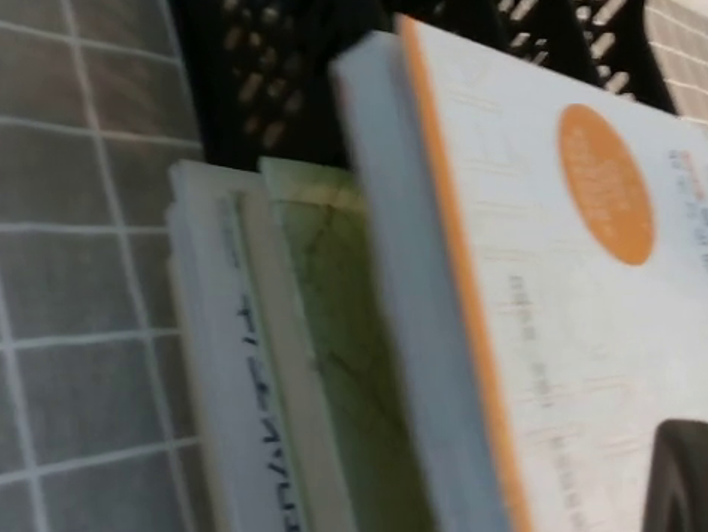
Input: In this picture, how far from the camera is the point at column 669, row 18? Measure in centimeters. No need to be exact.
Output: 94 centimeters
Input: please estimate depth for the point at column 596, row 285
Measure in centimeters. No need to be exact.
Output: 25 centimeters
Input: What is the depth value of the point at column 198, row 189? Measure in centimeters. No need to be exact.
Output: 30 centimeters
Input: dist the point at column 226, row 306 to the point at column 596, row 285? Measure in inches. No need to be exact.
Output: 5 inches
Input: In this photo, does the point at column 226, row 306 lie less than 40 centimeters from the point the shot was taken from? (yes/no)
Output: Yes
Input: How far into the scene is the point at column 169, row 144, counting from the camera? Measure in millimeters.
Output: 382 millimeters
